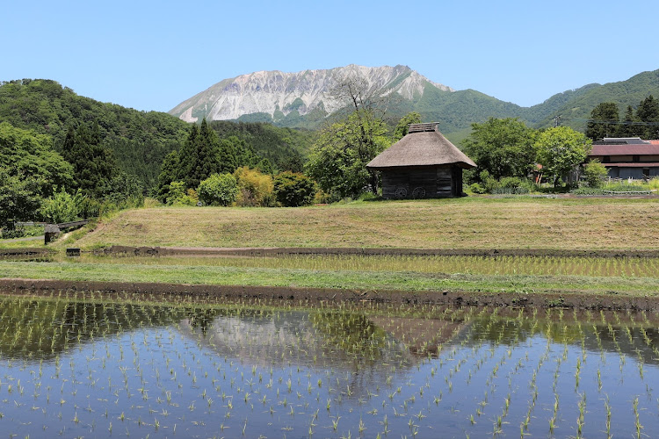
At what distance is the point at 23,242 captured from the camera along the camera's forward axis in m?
34.8

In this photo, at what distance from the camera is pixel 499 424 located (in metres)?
7.97

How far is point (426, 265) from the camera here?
2359 centimetres

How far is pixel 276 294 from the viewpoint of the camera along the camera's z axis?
17312 millimetres

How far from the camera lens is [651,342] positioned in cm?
1211

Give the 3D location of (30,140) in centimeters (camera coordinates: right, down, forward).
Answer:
(-2870, -763, 6172)

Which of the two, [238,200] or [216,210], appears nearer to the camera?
[216,210]

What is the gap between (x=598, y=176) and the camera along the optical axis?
54.9 metres

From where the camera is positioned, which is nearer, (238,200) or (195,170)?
(238,200)

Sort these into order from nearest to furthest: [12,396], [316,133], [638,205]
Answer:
[12,396] → [638,205] → [316,133]

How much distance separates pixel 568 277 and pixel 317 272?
7495mm

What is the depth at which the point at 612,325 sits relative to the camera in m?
13.6

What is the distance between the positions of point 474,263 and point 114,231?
22.2m

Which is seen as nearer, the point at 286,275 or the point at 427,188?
the point at 286,275

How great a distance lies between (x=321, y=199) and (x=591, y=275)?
57043mm

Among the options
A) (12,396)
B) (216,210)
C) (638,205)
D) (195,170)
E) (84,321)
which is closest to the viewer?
(12,396)

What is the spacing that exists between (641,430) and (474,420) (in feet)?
6.41

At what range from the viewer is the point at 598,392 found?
9.19 m

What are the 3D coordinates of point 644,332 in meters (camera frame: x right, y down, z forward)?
(6.35, 2.27, 12.96)

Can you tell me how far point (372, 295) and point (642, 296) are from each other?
6552 millimetres

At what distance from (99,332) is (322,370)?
18.0 ft

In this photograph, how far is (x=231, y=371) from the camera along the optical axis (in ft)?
34.0

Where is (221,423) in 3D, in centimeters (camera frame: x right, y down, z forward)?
(-134, 255, 804)
